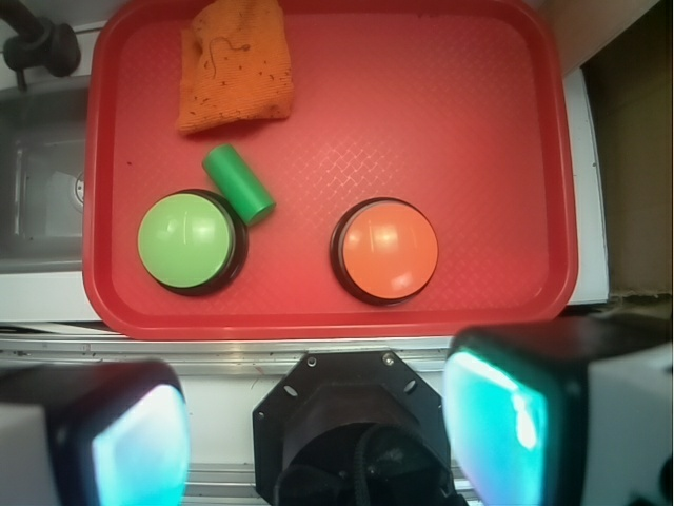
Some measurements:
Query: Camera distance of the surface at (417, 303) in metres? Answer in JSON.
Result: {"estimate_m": 0.287}
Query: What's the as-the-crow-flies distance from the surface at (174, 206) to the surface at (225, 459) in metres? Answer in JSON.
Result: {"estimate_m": 0.208}
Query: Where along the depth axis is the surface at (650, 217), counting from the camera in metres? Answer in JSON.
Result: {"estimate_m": 0.252}
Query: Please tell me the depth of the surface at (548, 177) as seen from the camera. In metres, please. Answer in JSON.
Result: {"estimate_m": 0.292}
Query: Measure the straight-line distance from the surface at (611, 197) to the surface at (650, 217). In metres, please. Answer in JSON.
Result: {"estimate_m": 0.042}
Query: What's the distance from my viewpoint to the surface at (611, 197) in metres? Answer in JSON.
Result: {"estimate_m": 0.289}
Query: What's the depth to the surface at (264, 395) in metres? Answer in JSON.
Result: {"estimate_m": 0.282}
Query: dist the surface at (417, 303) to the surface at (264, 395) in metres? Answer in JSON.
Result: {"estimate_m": 0.147}
